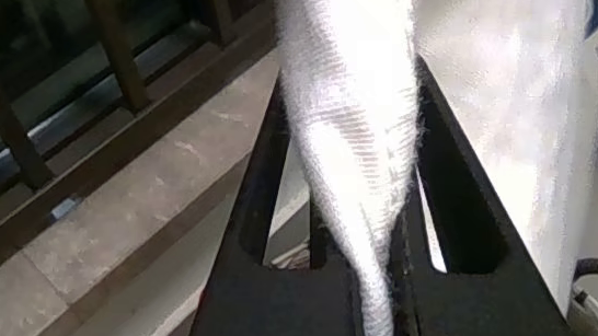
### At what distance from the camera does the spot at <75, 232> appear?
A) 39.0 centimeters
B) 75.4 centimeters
B

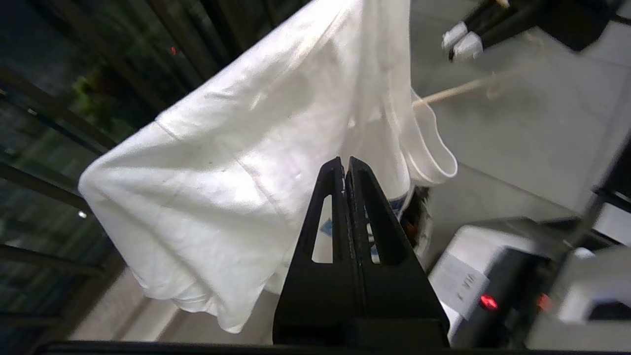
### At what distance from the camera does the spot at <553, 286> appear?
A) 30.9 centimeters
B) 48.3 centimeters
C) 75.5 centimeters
B

